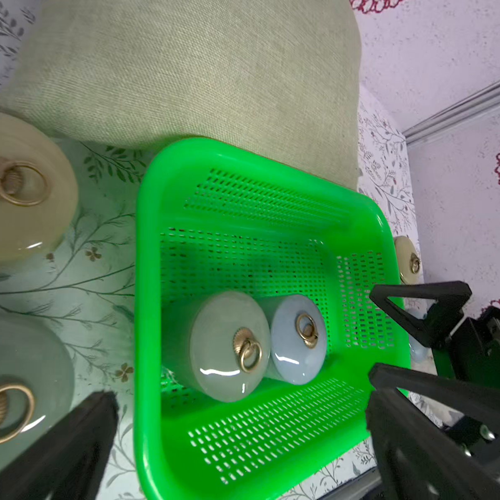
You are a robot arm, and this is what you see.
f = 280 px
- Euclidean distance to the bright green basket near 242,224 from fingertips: 26.8 cm.
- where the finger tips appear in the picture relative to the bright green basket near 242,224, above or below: Below.
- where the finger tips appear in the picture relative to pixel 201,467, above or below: Above.
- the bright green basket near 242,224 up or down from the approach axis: Down.
